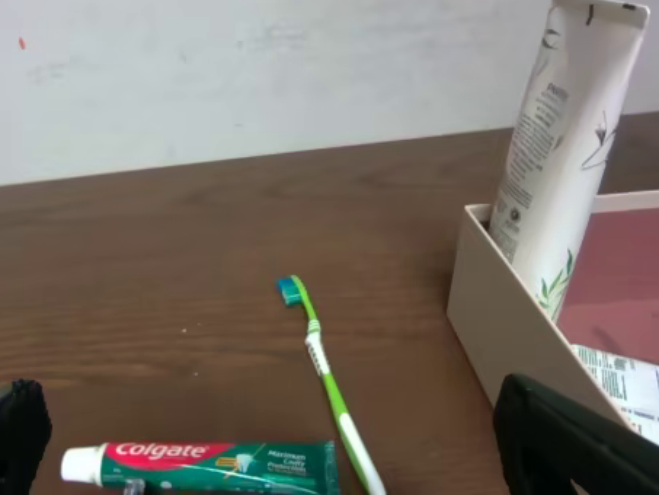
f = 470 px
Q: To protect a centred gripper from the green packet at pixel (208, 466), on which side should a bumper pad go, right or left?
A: left
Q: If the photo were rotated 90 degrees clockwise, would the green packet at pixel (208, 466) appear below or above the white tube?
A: above
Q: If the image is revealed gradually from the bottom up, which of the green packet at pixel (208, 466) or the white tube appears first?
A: the green packet
